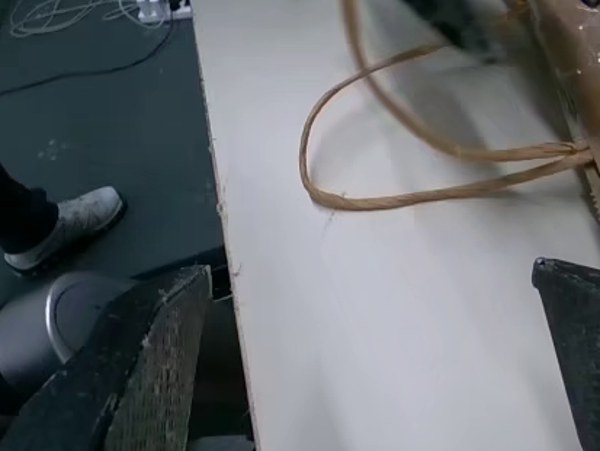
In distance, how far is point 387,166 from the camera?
21.1 centimetres

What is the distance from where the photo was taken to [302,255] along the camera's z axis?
19.5 centimetres

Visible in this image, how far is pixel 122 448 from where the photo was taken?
0.063m

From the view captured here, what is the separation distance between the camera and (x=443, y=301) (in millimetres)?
176

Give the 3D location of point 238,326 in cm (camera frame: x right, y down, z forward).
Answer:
(-1.9, 3.3, 18.5)

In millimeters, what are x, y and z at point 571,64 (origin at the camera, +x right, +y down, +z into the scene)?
(95, -56, 197)

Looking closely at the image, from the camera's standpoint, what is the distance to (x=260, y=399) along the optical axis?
0.169m

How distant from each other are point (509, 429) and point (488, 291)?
0.042m

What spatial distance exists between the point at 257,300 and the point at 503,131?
10.8 cm

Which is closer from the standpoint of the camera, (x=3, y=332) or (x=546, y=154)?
(x=546, y=154)

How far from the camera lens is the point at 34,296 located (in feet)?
1.118

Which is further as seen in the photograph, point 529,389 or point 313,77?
point 313,77

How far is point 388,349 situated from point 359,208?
5.3 centimetres

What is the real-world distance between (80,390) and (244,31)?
239 mm

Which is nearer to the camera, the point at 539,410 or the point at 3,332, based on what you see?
the point at 539,410

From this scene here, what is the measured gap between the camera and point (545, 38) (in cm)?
20.6

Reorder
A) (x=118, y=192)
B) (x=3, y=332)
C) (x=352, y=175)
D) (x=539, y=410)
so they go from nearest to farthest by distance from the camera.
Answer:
(x=539, y=410) < (x=352, y=175) < (x=3, y=332) < (x=118, y=192)

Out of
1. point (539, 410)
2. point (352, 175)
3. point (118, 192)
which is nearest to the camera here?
point (539, 410)

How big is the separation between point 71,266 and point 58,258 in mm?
34

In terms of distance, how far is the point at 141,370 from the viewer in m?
0.069

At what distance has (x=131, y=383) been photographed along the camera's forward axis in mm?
66

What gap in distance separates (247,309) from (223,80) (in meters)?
0.116

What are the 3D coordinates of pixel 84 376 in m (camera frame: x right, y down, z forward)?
(-0.025, 0.017, 0.066)
